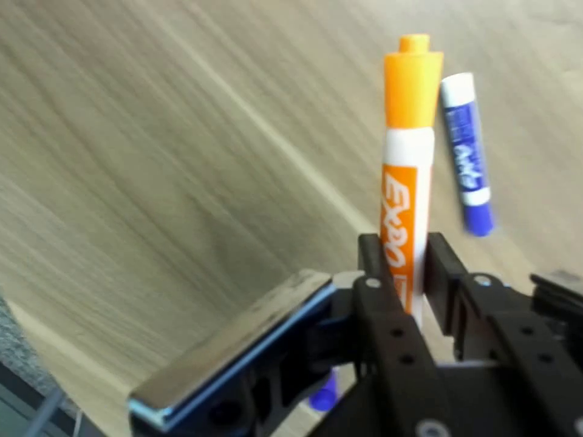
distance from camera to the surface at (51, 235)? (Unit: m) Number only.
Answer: 0.376
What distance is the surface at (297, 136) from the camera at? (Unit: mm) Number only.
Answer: 323
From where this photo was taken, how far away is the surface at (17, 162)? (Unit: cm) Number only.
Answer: 35.3
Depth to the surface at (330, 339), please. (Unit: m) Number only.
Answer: 0.120
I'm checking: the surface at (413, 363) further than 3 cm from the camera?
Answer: Yes.
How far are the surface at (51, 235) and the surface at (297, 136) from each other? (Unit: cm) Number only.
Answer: 21.5
